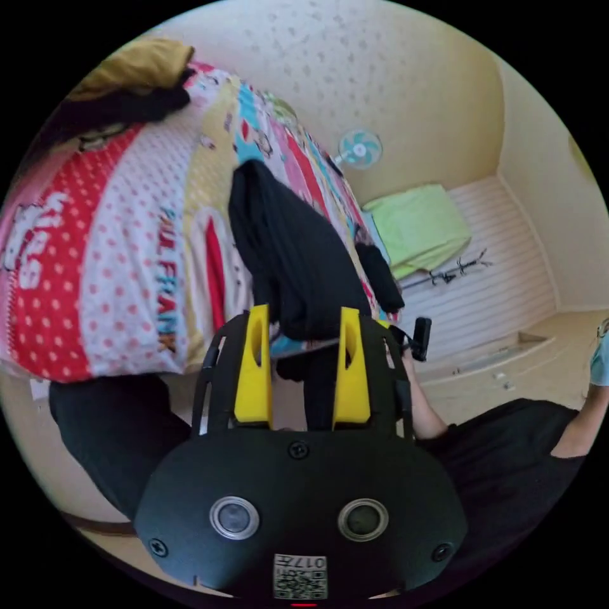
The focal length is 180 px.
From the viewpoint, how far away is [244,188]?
27.4 centimetres

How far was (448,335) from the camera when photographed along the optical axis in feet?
6.09

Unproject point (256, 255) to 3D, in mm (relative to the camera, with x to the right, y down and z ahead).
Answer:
(-80, -89, 270)

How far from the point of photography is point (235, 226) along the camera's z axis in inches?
10.17

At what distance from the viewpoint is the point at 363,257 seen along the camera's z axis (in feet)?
2.71

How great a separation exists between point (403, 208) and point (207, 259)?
2490 mm

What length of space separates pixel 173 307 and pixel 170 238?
8.5cm

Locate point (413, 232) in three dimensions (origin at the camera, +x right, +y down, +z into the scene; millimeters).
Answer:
(1296, -960, 1837)

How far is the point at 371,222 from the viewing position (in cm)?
207.0

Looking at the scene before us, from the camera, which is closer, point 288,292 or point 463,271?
point 288,292

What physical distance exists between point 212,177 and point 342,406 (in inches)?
14.84

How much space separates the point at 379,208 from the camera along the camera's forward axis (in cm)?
202.1

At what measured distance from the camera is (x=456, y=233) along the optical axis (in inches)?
62.96

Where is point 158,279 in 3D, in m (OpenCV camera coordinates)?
(-0.156, -0.034, 0.148)

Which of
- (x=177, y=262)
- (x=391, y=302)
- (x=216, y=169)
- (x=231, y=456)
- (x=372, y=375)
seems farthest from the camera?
(x=391, y=302)

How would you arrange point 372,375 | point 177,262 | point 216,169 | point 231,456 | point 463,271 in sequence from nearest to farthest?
point 231,456
point 372,375
point 177,262
point 216,169
point 463,271

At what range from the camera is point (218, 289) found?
21.7 centimetres

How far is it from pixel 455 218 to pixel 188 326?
106.44 inches

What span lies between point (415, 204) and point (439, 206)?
0.33 meters

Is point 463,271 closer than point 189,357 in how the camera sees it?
No

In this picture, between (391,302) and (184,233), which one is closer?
(184,233)

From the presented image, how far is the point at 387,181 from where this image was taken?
171.2cm

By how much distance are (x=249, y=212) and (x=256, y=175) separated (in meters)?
0.08
